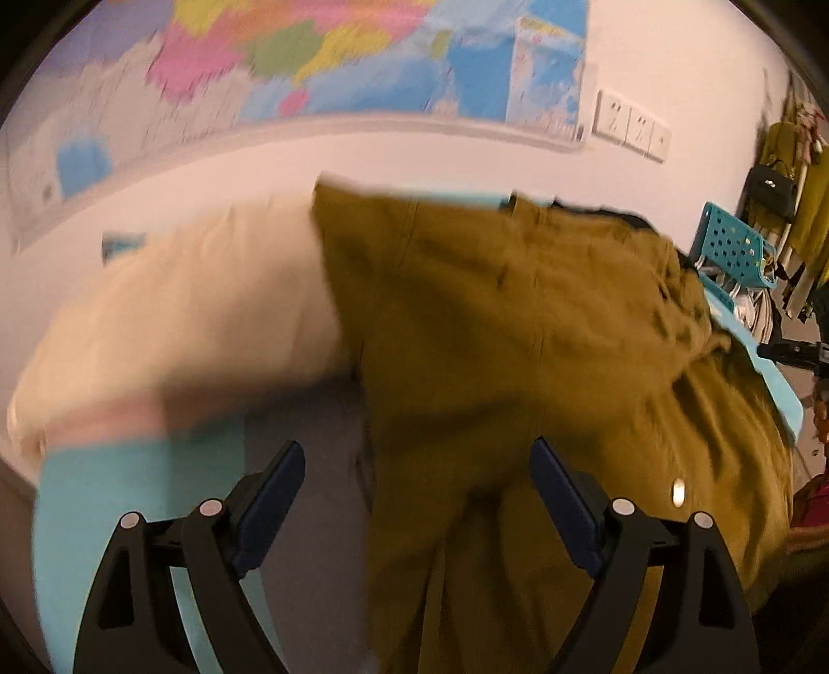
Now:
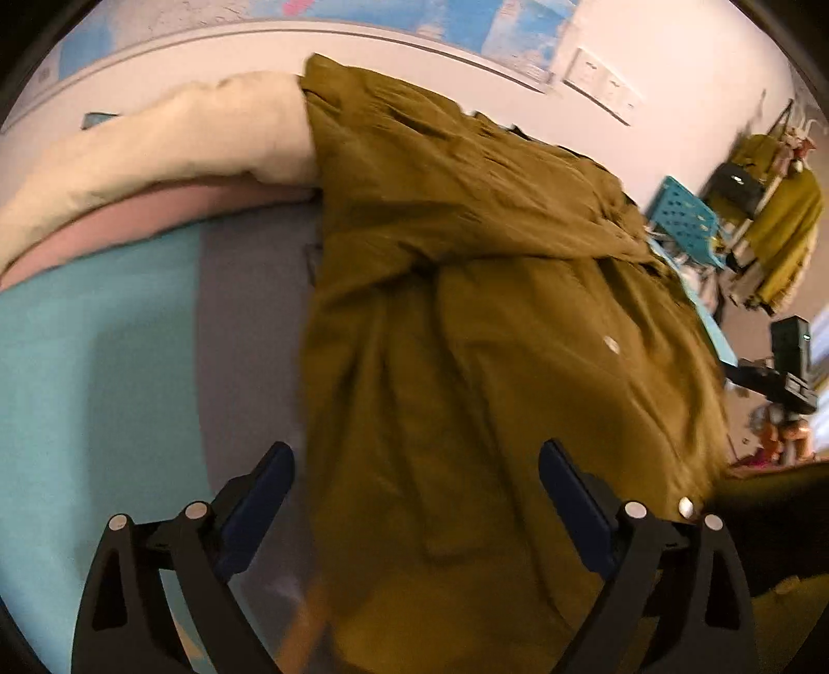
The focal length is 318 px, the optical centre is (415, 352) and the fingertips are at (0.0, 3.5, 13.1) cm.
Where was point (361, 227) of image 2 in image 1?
[412, 444]
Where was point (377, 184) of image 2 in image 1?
[423, 381]
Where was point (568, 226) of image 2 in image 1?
[639, 359]
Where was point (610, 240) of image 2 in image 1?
[681, 357]
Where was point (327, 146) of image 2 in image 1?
[360, 326]
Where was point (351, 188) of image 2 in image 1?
[395, 393]
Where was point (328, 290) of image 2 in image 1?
[386, 548]
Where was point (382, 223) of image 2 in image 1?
[436, 438]
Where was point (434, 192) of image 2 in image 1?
[489, 378]
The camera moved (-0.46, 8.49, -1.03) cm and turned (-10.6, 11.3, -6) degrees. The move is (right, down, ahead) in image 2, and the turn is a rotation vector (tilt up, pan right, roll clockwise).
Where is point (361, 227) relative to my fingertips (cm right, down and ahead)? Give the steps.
In image 1: (412, 444)
Lens distortion: small
With the camera's turn undone = (412, 444) rotated by (10.6, -11.3, 6) degrees = (343, 380)
Shift in y = 380 - 227 = 153 px
Pixels from centre = 380 - 352 = 28 px
Depth = (focal length · move down - pixels from centre · move ahead) / shift = (318 · 8.49 - 28 · (-1.03)) / 153 = (2699.82 - (-28.84)) / 153 = 2728.66 / 153 = 17.8 cm
Right of the camera ≈ -3.2 cm
Down from the camera ≈ -7.5 cm
Offset = (right, down, depth) - fingertips = (-3.2, -7.5, 17.8) - (0.0, 3.5, 13.1) = (-3.2, -11.0, 4.7) cm
Would the fingertips close on that exact spot? no
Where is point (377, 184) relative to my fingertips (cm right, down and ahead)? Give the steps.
In image 1: (423, 381)
Lens distortion: too large to triangulate
Depth by eye ≈ 17.0 cm
Right of the camera ≈ -2.2 cm
Down from the camera ≈ -10.0 cm
Offset = (right, down, depth) - fingertips = (-2.2, -10.0, 17.0) - (0.0, 3.5, 13.1) = (-2.2, -13.5, 3.9) cm
Would the fingertips close on that exact spot? no
